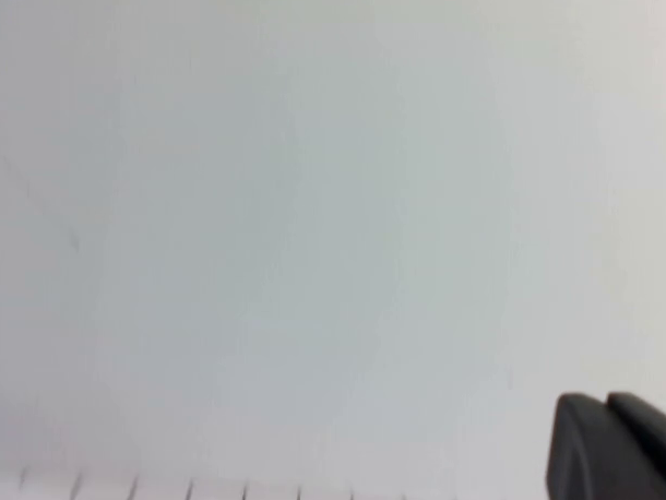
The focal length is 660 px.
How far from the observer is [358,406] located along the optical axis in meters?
0.496

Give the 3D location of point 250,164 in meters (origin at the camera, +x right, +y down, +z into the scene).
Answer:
(-0.054, -0.057, 0.439)

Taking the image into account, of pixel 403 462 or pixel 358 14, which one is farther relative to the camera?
pixel 403 462

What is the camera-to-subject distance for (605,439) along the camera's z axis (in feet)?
0.317

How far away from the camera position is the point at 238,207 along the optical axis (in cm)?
45.1

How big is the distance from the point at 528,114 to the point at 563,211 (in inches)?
2.85

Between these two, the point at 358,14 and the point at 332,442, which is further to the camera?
the point at 332,442

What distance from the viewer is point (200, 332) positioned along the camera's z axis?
47.5cm

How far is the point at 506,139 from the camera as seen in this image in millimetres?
438

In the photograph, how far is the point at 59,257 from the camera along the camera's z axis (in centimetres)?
45.6

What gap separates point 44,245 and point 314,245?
18.3cm

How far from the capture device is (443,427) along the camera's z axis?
504mm

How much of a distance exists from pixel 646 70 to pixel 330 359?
0.941 feet

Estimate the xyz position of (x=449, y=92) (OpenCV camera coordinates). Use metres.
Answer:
(0.074, -0.101, 0.427)

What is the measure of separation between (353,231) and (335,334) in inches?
3.06

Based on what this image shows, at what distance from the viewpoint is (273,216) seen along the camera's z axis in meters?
0.455

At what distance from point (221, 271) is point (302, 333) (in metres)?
0.074

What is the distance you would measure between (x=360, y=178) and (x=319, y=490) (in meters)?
0.249

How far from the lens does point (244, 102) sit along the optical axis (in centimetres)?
42.5

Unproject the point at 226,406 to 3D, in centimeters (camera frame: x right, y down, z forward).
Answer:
(-7.9, 11.7, 49.2)
